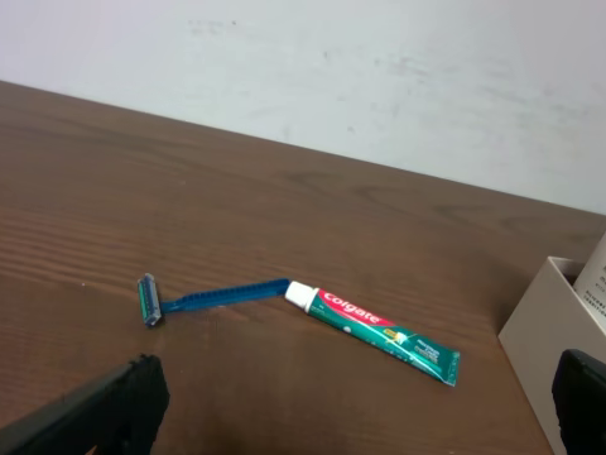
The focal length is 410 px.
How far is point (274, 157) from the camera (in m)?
0.561
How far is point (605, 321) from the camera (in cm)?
26.5
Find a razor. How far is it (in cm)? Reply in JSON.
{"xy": [216, 297], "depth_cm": 31.9}
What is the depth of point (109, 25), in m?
0.526
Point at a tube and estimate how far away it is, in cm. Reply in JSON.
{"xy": [436, 359], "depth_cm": 31.4}
